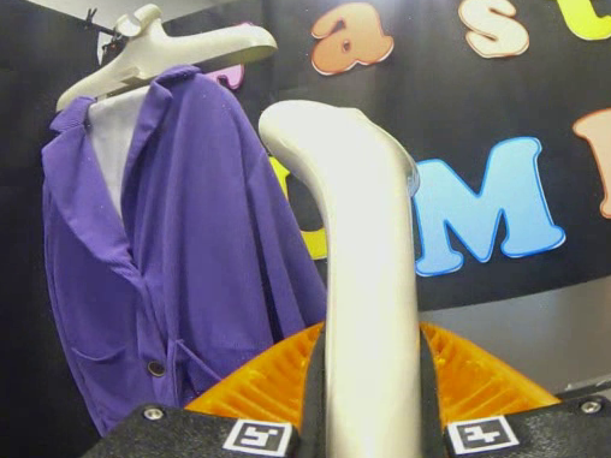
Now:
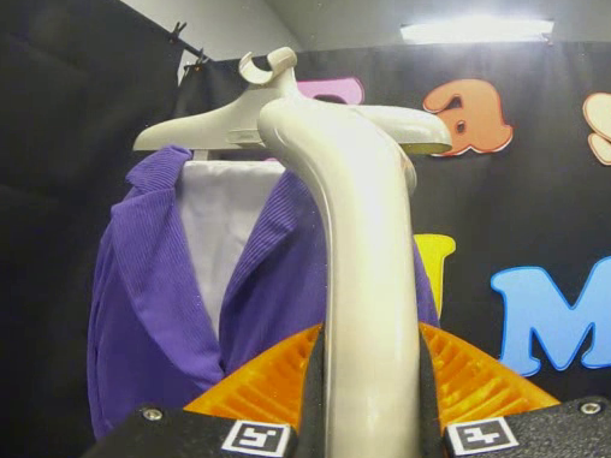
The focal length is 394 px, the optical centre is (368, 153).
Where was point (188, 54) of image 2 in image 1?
[103, 35]
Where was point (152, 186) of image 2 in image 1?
[67, 127]
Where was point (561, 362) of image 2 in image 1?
[482, 253]
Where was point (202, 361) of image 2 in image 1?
[115, 250]
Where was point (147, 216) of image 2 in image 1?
[65, 148]
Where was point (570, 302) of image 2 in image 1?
[475, 190]
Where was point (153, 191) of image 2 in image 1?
[68, 130]
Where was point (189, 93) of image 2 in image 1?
hidden
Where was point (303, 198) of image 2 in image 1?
[161, 106]
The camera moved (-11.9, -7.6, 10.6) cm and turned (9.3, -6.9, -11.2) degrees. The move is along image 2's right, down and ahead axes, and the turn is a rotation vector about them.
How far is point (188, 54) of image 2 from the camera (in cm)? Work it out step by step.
Match in image 1: (103, 35)
Lens distortion: too large to triangulate
Depth by eye ≈ 134.7 cm
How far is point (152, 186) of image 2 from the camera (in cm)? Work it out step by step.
Match in image 1: (67, 127)
Lens distortion: too large to triangulate
Depth by eye ≈ 35.1 cm
